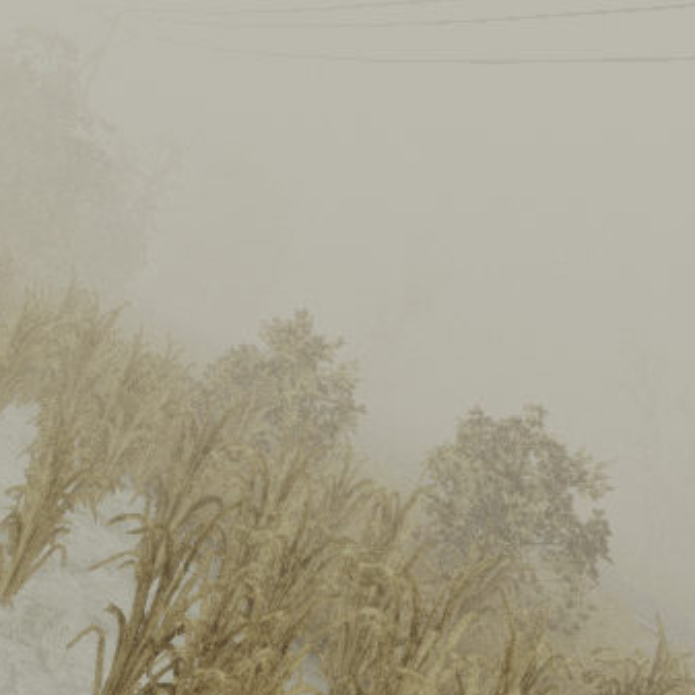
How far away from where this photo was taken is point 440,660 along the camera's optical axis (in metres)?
4.28

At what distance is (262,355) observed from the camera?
11199 millimetres

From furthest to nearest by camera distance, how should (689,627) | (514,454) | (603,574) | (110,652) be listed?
(603,574), (689,627), (514,454), (110,652)

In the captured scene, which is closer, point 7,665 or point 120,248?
point 7,665

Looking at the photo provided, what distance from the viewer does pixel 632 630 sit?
1447cm

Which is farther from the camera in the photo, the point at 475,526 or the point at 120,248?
the point at 120,248

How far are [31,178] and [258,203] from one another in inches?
1259

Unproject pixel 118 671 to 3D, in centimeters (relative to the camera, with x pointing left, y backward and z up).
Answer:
(136, -393, -185)

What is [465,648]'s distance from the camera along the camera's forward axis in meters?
7.94

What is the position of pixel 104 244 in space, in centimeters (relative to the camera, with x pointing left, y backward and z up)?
(986, -2507, 419)

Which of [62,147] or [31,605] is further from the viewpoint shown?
[62,147]

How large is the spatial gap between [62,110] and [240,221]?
1368 inches

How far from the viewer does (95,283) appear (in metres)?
24.6

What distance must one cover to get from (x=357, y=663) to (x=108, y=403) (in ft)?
11.8

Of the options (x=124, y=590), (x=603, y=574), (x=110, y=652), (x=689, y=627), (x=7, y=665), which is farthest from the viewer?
(x=603, y=574)

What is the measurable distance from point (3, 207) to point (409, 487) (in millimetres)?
15656

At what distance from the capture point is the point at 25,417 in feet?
28.6

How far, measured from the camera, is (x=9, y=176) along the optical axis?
19360 millimetres

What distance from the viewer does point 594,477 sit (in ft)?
32.9

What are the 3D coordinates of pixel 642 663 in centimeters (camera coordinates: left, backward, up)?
(-235, -637, -254)
